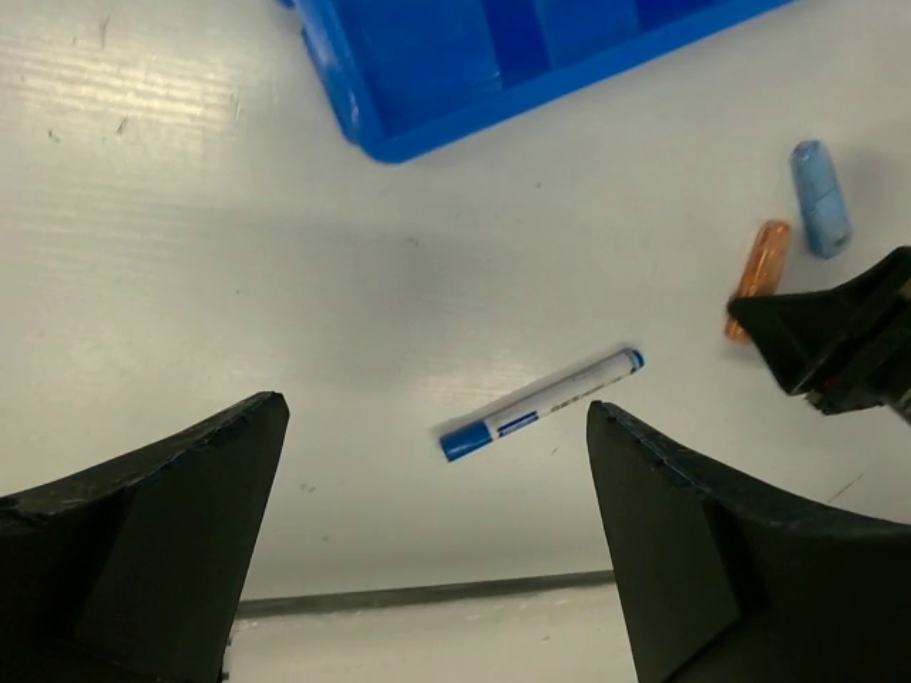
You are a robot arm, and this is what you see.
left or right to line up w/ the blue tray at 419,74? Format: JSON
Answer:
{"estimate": "left"}
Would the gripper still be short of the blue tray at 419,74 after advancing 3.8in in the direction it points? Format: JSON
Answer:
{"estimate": true}
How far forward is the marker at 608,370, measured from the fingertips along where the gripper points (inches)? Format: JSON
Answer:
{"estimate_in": 5.4}
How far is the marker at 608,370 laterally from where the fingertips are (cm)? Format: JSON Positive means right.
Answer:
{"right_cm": 10.4}
